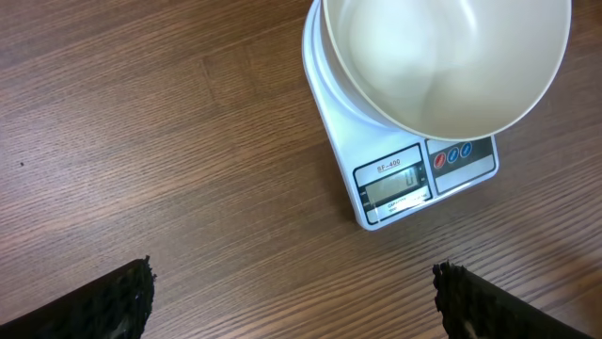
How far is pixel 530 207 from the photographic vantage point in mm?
323

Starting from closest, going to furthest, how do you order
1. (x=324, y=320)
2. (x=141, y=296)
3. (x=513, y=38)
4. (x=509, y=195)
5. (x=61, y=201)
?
(x=141, y=296) < (x=513, y=38) < (x=61, y=201) < (x=324, y=320) < (x=509, y=195)

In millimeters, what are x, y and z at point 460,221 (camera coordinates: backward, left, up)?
(-309, -161, -52)

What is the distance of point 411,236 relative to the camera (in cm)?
30.0

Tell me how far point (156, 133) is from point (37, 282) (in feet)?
0.50

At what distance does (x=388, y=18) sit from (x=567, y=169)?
26.6 centimetres

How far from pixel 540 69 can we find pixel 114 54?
0.31 m

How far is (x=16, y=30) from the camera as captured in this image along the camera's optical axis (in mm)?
231

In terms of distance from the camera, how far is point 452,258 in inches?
12.21

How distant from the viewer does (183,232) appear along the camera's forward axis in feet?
0.85

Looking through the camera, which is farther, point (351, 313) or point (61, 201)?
point (351, 313)

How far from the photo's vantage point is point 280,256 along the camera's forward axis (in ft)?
0.91

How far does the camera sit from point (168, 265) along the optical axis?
0.853 ft

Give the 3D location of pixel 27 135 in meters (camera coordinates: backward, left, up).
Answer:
(-0.236, 0.214, 0.028)

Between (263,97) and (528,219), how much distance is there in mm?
305

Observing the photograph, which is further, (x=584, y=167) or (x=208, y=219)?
(x=584, y=167)

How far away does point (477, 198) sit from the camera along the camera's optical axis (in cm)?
31.1
